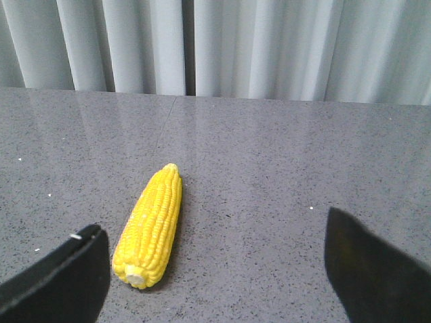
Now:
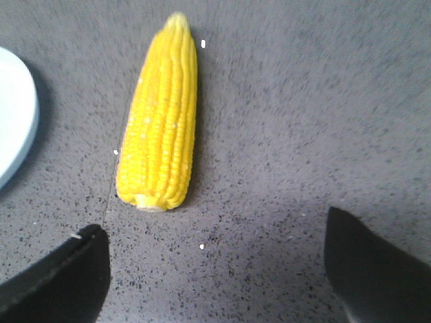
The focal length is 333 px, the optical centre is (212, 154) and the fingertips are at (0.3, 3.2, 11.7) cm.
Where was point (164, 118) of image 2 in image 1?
[156, 216]
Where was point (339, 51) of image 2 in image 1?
[279, 196]
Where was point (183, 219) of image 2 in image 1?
[156, 299]
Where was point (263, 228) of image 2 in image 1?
[220, 308]
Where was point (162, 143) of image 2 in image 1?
[153, 230]
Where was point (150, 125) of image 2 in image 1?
[145, 219]
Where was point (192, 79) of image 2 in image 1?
[178, 199]
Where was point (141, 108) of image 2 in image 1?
[141, 209]
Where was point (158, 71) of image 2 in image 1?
[156, 190]
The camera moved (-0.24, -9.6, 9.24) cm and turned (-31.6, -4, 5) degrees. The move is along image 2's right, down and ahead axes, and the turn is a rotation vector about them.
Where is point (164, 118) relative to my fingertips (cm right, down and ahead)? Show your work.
Same point in image 1: (156, 216)
Lens distortion: small
With the camera's turn undone = (156, 216) rotated by (31.6, 4, -5) degrees = (175, 30)
Disparity in y = 30 - 118 = -88 px
Pixels from centre = 30 - 154 = -124 px
Depth = (focal length * move down - pixels from centre * move ahead) / disparity = (333 * (-9.6) - (-124) * 9.24) / (-88) = (-3196.8 - (-1145.76)) / (-88) = -2051.04 / (-88) = 23.3 cm
Right of the camera = (x - centre x) * depth / focal length = (164 - 212) * 23.3 / 333 = -3.4 cm
Down from the camera = (y - centre y) * depth / focal length = (118 - 154) * 23.3 / 333 = -2.5 cm
Offset = (right, down, depth) - fingertips = (-3.4, -2.5, 23.3) - (0.3, 3.2, 11.7) = (-3.7, -5.7, 11.6) cm
Would the fingertips close on that exact spot? no
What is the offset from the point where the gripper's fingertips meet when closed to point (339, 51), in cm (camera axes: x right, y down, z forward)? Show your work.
Same point in image 1: (279, 196)
Lens distortion: small
With the camera's turn undone = (279, 196) rotated by (31.6, 4, -5) degrees = (307, -6)
Disparity in y = -6 - 51 = -57 px
Pixels from centre = -6 - 154 = -160 px
Depth = (focal length * move down - pixels from centre * move ahead) / disparity = (333 * (-9.6) - (-160) * 9.24) / (-57) = (-3196.8 - (-1478.4)) / (-57) = -1718.4 / (-57) = 30.1 cm
Right of the camera = (x - centre x) * depth / focal length = (339 - 212) * 30.1 / 333 = 11.5 cm
Down from the camera = (y - centre y) * depth / focal length = (51 - 154) * 30.1 / 333 = -9.3 cm
Offset = (right, down, depth) - fingertips = (11.5, -9.3, 30.1) - (0.3, 3.2, 11.7) = (11.2, -12.5, 18.4) cm
Would the fingertips close on that exact spot? no
